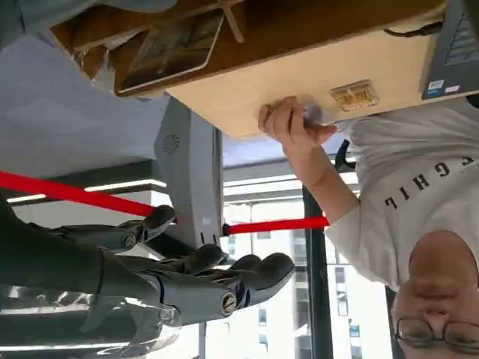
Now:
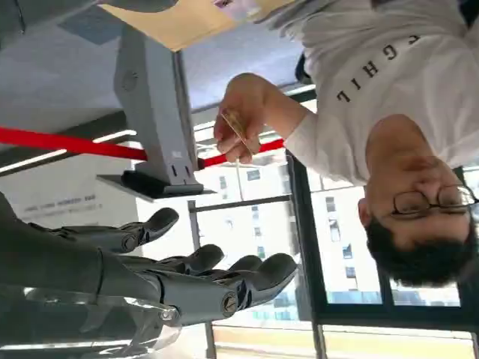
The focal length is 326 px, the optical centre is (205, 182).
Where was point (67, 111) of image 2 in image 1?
[97, 154]
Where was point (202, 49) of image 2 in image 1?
hidden
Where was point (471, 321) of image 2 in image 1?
out of view
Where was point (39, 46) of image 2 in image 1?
[87, 96]
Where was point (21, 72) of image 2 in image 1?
[64, 116]
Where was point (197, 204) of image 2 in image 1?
hidden
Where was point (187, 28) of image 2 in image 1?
[254, 125]
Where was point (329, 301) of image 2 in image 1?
out of view
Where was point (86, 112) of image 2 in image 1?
[115, 157]
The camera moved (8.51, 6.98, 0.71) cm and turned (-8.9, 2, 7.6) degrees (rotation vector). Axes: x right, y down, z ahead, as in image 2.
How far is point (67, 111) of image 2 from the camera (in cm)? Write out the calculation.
Same point in image 1: (97, 154)
Lens distortion: small
Corrected for the turn = (97, 154) rotated by (8.9, -2, -7.6) degrees = (75, 117)
Parallax in x = 75 - 67 = 8 px, too small to triangulate
Depth by eye ≈ 323.3 cm
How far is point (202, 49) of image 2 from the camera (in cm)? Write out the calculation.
Same point in image 1: hidden, so can't triangulate
Depth by eye ≈ 239.2 cm
